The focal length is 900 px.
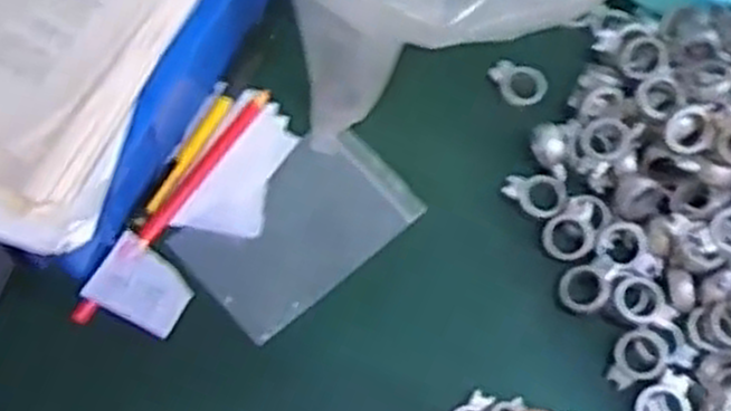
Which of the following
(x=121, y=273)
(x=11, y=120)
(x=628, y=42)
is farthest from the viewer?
(x=628, y=42)

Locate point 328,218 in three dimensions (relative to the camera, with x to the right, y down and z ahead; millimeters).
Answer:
(-21, 7, 508)

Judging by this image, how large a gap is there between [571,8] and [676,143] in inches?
4.60

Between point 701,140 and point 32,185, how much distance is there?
0.346 metres

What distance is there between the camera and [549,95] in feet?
1.764

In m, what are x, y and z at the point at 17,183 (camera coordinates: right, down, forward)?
(-0.155, -0.010, 0.396)

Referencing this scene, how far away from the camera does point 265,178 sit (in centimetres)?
51.1

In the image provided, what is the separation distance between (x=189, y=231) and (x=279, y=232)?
0.165 ft

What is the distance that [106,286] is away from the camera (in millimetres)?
474

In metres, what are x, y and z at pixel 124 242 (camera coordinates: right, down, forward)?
(-0.131, 0.020, 0.485)

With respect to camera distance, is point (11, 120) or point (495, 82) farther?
point (495, 82)

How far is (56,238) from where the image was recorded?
394mm

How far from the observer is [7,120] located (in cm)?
40.7

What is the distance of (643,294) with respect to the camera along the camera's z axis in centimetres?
48.3

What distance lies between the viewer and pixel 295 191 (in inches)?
20.12

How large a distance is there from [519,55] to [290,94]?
0.141 meters

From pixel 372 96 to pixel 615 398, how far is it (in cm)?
21.0

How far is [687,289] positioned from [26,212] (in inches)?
13.24

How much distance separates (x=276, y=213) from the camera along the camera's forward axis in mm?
506

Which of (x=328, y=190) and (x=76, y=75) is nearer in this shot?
(x=76, y=75)

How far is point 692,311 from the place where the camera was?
0.481 m

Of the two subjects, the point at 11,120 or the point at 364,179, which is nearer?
the point at 11,120

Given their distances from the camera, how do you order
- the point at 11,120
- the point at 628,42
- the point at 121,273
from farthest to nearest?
the point at 628,42, the point at 121,273, the point at 11,120
